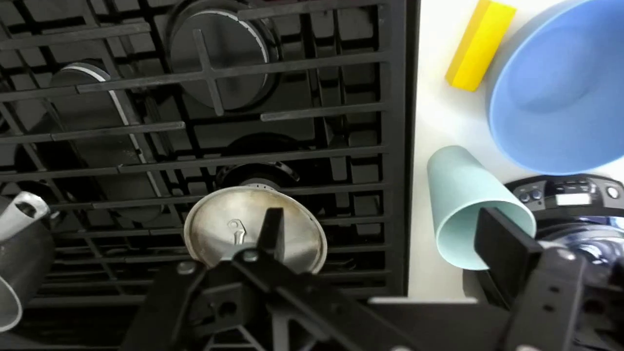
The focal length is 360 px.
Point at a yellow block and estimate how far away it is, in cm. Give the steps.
Pixel: (480, 46)
Edges: (462, 37), (495, 52)
Span in the image = √((495 − 462)² + (52 − 37)²) = 36 px
Physical span ≈ 3.7 cm
Distance from the camera = focal length × physical span / span in the image = 360 × 3.7 / 36 = 37.0 cm
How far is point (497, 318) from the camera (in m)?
0.09
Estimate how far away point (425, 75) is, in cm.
40.9
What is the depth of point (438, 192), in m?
0.39
